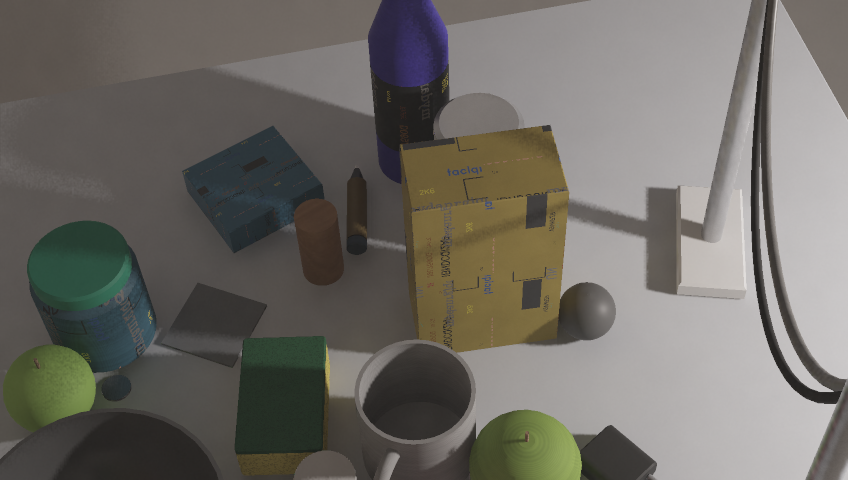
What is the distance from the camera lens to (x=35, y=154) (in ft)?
3.68

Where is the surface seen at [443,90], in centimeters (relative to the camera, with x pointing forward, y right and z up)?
(102.1, 1.5, 11.4)

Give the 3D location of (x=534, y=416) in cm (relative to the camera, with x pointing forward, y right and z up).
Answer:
(88.1, 7.3, -11.7)

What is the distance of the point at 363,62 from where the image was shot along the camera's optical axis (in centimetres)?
117.7

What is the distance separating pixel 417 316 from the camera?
3.109ft

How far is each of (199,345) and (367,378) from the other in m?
0.16

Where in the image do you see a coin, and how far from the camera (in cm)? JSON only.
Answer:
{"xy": [116, 388], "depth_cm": 97.7}

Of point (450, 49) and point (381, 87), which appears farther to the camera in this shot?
point (450, 49)

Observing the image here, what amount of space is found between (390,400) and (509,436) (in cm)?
11.3

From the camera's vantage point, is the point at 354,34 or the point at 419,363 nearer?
the point at 419,363

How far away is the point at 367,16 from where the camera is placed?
254.1 cm

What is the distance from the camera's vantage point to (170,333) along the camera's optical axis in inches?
39.54

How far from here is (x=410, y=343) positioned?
899mm

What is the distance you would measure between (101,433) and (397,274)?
25.8 cm

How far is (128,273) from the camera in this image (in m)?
0.94

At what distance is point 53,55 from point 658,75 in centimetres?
163.1

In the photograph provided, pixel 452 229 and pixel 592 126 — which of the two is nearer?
pixel 452 229

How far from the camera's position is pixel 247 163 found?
1.07m

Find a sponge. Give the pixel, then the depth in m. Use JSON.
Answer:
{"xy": [282, 403], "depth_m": 0.924}
